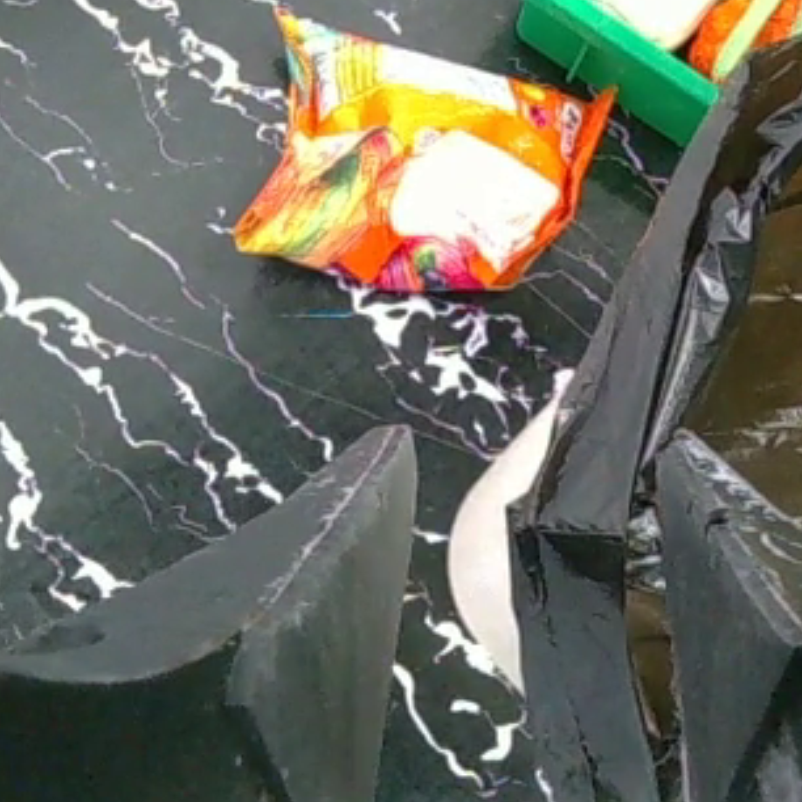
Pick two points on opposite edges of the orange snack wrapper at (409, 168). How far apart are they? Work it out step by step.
Real span ≈ 12.7 cm
Opposite edges: (287, 138), (575, 210)
Apparent span = √((575 − 287)² + (210 − 138)²) = 297 px
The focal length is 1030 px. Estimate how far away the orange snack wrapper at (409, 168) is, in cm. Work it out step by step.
Depth = focal length × real span ÷ apparent span = 1030 × 12.7 ÷ 297 = 44.0 cm
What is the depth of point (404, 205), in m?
0.43
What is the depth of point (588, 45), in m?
0.47
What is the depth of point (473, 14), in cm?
50.4
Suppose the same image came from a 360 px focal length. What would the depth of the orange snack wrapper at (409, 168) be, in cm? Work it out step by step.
Depth = focal length × real span ÷ apparent span = 360 × 12.7 ÷ 297 = 15.4 cm
